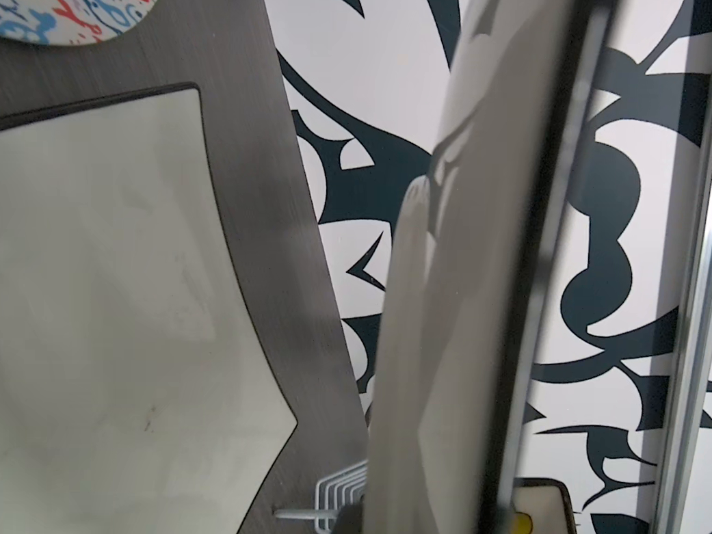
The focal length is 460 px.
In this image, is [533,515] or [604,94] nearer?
[533,515]

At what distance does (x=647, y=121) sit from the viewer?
42.5 centimetres

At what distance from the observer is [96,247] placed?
0.673 ft

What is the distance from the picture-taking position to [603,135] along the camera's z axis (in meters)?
0.439

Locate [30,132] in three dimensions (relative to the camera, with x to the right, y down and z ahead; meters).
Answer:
(-0.120, -0.046, 0.181)

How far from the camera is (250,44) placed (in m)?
0.366

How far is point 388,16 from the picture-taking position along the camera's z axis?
1.393ft

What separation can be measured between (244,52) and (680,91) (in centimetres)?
39.0

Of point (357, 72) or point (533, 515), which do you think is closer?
point (533, 515)

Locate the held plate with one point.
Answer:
(458,305)

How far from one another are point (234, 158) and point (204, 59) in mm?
60

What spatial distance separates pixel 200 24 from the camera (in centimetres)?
30.1

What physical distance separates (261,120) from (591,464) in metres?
0.624

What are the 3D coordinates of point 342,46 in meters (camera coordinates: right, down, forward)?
(-0.011, -0.197, 0.442)

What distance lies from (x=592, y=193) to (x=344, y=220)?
26.9 cm

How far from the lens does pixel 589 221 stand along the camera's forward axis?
48.2 cm

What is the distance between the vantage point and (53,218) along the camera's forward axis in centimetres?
18.7

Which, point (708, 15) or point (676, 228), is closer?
point (708, 15)
